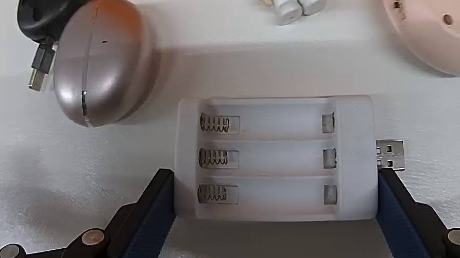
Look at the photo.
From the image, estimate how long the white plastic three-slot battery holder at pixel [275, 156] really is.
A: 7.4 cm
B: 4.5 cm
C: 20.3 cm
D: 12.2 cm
A: 7.4 cm
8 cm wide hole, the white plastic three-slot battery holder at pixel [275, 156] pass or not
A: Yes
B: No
A: Yes
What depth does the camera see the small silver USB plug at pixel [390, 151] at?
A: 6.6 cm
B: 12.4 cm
B: 12.4 cm
